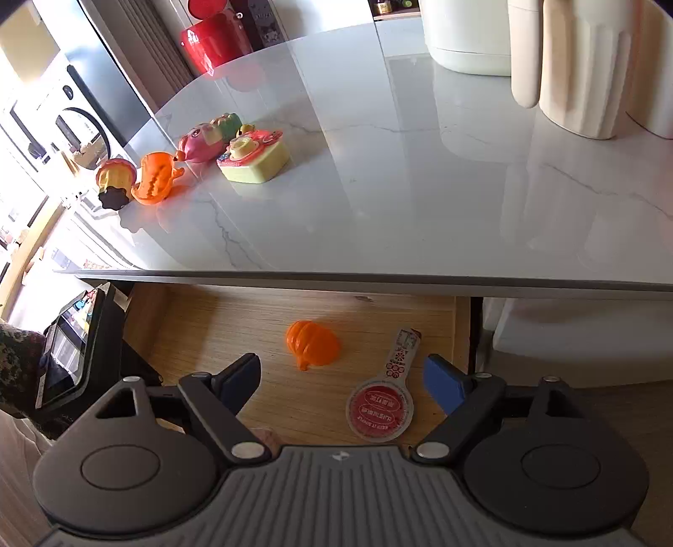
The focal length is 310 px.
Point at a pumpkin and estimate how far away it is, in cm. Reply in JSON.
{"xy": [313, 343], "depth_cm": 29.8}
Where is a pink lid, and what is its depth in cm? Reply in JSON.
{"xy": [113, 180], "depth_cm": 26.0}
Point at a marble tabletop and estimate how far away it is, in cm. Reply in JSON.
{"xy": [420, 189], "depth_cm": 18.8}
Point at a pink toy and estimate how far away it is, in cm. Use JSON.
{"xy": [206, 137], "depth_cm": 23.2}
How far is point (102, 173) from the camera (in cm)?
25.7
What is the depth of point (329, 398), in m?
0.29
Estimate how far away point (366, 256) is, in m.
0.17
